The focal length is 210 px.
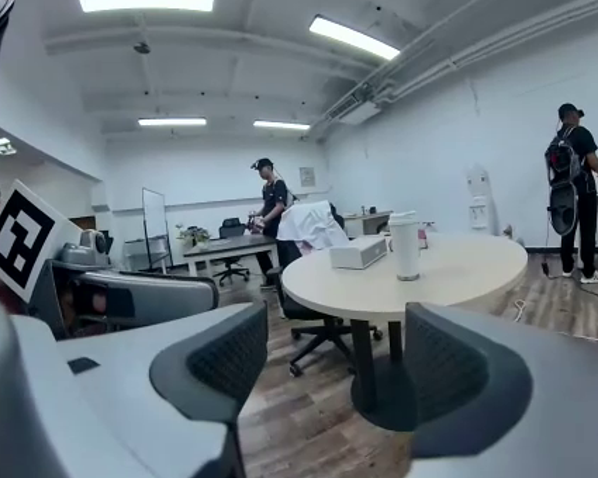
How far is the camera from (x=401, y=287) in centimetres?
55.5

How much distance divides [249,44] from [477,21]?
3503 millimetres

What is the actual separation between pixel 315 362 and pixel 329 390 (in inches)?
11.48

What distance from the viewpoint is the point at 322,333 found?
1.47 m

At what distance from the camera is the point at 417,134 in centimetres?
318.6

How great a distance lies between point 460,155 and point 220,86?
178.18 inches

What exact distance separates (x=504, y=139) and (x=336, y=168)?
4.36 meters

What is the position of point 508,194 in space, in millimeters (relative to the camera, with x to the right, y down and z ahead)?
(2815, -480, 2008)

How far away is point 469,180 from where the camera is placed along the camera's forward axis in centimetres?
240.8

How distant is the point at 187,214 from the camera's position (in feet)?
16.23

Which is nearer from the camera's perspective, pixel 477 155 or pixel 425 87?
pixel 477 155

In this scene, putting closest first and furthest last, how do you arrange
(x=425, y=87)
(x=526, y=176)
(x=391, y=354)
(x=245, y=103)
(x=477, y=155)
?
1. (x=391, y=354)
2. (x=526, y=176)
3. (x=477, y=155)
4. (x=425, y=87)
5. (x=245, y=103)

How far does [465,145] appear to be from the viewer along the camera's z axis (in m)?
2.43

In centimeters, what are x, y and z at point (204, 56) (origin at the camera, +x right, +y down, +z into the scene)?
(-163.0, -277.1, 253.5)

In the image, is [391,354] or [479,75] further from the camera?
[479,75]

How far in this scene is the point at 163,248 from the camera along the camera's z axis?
448.7 centimetres

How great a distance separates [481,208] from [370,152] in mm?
2826

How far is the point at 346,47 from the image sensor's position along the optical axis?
260.6 cm

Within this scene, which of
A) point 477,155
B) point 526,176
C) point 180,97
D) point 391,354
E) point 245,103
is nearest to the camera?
point 391,354

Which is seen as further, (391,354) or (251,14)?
(251,14)

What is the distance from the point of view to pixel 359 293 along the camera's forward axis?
585mm

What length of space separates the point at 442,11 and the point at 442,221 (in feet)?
11.42

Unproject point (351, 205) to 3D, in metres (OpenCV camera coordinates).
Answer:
(1.367, -0.854, 5.432)
